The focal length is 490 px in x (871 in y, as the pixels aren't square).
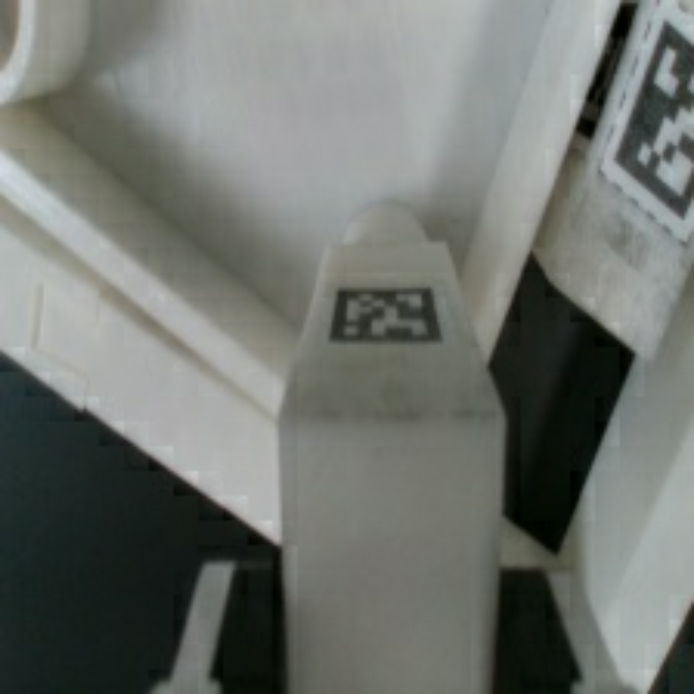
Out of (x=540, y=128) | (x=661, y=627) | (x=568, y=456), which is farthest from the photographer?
(x=568, y=456)

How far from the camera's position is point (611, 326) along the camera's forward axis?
0.403ft

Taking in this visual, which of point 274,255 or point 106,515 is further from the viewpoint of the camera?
point 106,515

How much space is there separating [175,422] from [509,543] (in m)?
0.106

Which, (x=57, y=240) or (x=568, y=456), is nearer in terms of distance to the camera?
(x=57, y=240)

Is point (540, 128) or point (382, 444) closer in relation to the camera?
point (382, 444)

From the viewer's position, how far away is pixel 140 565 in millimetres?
181

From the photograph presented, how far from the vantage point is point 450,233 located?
0.147 meters

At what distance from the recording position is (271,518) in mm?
140

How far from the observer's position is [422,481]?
0.211ft

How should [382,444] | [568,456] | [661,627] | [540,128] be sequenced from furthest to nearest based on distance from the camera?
[568,456] > [661,627] > [540,128] > [382,444]

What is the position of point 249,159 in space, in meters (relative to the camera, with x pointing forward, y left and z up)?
(0.146, 0.031, 0.031)

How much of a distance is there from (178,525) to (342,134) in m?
0.098

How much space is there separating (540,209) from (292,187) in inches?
2.75

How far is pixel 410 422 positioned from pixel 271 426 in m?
0.078

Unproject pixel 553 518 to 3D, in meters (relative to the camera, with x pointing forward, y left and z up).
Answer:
(0.168, -0.069, -0.034)

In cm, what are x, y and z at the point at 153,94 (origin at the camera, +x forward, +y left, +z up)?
(14.4, 5.8, 4.1)

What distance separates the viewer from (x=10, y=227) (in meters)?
0.128

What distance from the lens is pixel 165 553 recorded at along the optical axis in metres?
0.179

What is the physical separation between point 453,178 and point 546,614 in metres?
0.085

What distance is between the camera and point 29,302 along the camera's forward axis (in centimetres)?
13.1

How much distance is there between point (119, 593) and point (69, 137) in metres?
0.095

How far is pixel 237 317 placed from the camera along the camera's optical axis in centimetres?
14.0
